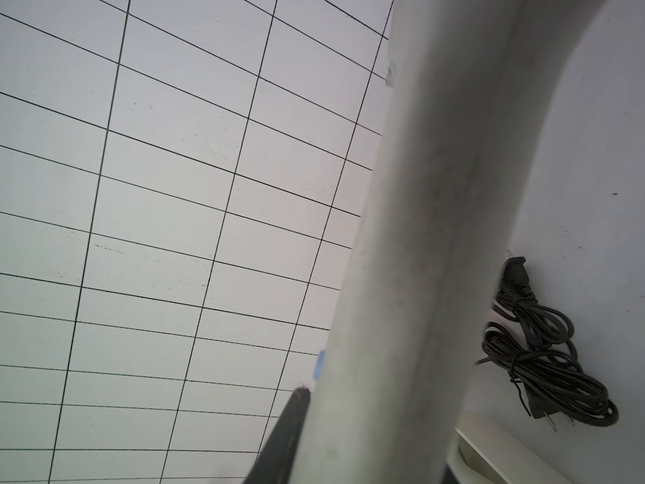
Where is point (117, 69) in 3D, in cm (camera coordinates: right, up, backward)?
(-25.0, 19.9, -35.5)

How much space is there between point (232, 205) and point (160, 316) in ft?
0.61

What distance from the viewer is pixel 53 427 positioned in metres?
0.42

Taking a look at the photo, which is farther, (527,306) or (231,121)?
(231,121)

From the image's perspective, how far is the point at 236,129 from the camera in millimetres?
398

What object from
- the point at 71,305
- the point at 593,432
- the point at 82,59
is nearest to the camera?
the point at 593,432

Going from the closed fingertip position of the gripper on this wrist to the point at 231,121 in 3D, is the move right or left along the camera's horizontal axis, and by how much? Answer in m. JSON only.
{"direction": "left", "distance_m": 0.135}

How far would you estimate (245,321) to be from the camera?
45.3 centimetres

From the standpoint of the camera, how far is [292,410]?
0.08 metres

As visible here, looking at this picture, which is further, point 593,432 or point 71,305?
point 71,305

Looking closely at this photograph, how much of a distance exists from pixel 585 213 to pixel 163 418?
589mm

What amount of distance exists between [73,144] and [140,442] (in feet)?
1.36

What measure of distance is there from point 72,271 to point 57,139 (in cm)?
15.6

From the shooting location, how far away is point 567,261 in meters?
0.20

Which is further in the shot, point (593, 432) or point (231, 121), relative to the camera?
point (231, 121)

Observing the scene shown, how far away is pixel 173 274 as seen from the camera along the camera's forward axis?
41.4 centimetres

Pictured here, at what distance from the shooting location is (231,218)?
42.0 cm

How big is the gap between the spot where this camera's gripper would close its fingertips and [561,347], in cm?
20.1

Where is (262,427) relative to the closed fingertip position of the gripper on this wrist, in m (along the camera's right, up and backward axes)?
(-0.112, -0.258, -0.396)

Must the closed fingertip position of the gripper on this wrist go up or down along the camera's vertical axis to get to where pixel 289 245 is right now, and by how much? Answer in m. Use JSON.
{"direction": "up", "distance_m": 0.045}

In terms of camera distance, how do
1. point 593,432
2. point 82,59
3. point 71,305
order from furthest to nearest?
point 71,305, point 82,59, point 593,432

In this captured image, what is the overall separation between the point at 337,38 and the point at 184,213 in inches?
12.81

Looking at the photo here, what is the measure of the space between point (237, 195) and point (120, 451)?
1.349 ft

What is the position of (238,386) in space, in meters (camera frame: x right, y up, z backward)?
(-0.140, -0.229, -0.469)

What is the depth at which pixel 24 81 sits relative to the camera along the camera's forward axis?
34.5 cm

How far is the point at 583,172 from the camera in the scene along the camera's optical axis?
0.20 meters

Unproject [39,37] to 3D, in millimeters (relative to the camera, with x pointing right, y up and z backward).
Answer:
(-324, 220, -340)
